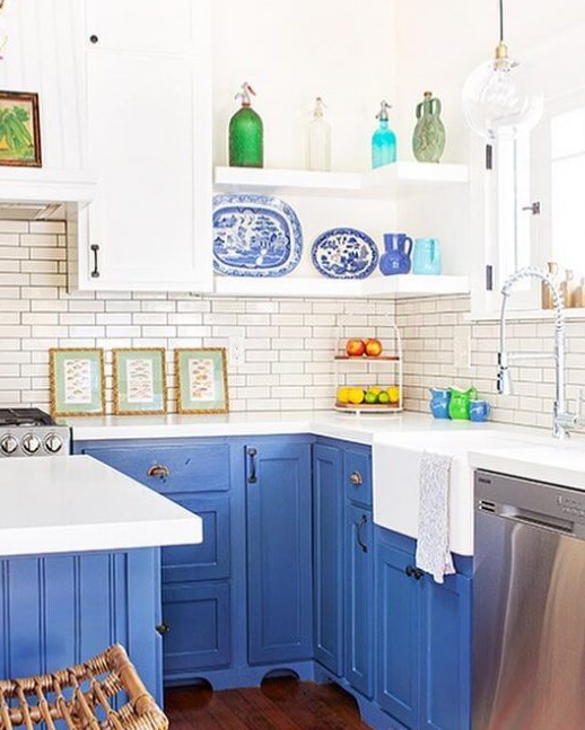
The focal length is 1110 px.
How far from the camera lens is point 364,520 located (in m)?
3.68

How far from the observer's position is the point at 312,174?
4.46 metres

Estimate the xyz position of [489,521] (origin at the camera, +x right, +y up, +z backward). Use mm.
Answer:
(510, -407, -2862)

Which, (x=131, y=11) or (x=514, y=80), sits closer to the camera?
(x=514, y=80)

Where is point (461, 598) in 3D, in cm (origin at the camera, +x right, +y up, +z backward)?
(46, -64, -300)

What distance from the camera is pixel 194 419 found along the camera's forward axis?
4318mm

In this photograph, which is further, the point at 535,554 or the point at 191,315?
the point at 191,315

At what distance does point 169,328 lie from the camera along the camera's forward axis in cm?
460

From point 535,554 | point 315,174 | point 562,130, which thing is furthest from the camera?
point 315,174

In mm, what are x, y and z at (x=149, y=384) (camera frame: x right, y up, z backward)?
(-587, -79, -4530)

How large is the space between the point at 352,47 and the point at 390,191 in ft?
2.26

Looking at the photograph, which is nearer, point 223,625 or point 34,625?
point 34,625

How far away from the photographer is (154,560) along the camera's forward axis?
2.04 m

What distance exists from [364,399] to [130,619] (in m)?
2.59

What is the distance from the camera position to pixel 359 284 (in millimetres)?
4545

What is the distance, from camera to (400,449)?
3.33m

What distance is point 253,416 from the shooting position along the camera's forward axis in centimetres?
445

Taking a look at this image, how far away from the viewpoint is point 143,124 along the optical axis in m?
4.20

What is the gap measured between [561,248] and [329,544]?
1.31m

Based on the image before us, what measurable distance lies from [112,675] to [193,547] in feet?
7.02

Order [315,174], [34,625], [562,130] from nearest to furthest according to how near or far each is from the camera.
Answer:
[34,625] < [562,130] < [315,174]

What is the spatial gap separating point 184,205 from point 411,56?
123cm

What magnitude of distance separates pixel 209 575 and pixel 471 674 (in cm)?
132
